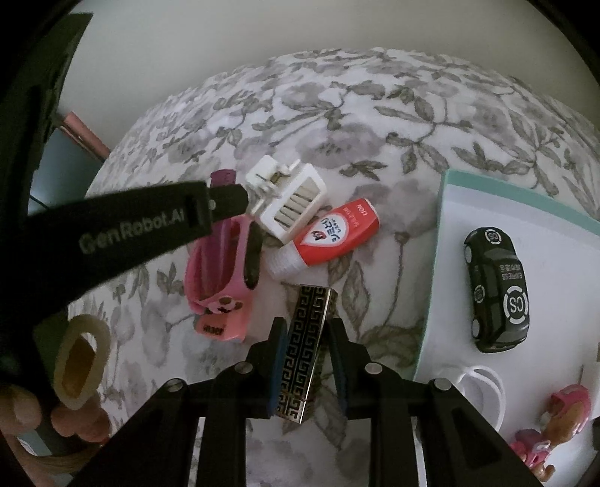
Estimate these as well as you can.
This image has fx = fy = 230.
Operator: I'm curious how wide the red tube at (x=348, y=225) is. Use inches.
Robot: Somewhere near 1.0 inches.
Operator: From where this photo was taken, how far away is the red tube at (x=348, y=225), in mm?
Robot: About 132 millimeters from the camera.
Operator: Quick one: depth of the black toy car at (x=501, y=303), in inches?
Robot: About 3.2 inches from the camera.
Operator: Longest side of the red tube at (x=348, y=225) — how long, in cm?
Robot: My estimate is 7.5 centimeters.
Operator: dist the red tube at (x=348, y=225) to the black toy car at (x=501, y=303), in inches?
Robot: Approximately 3.8 inches.
